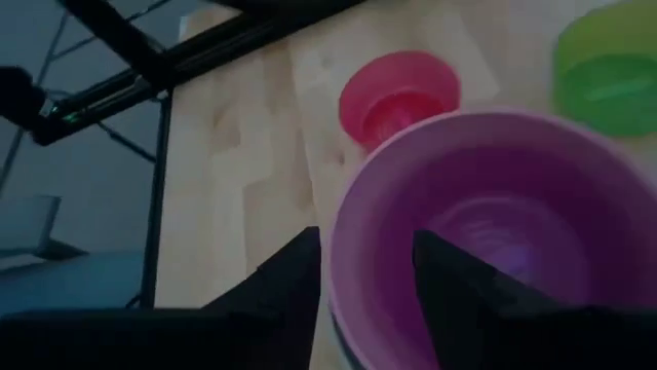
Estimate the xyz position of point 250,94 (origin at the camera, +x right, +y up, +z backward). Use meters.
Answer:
(-0.114, 0.131, -0.473)

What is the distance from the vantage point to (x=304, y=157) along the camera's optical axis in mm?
390

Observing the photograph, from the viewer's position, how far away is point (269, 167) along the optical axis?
0.40 meters

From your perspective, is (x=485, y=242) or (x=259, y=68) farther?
(x=259, y=68)

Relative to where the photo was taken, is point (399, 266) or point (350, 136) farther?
point (350, 136)

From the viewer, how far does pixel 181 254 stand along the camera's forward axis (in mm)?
390

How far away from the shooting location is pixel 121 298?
42.7cm

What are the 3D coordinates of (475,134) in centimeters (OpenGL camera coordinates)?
(8.4, 3.0, -19.2)

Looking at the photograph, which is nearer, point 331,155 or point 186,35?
point 331,155

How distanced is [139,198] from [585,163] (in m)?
0.55

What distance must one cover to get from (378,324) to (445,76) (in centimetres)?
25.4

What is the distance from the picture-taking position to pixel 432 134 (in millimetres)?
197

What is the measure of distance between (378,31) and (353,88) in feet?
0.43

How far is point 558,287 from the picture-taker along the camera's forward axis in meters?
0.19

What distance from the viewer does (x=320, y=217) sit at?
349 millimetres

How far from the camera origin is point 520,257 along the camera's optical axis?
0.21m

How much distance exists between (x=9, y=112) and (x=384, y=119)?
0.58m

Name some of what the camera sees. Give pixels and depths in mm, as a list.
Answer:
- purple bowl (503,226): 215 mm
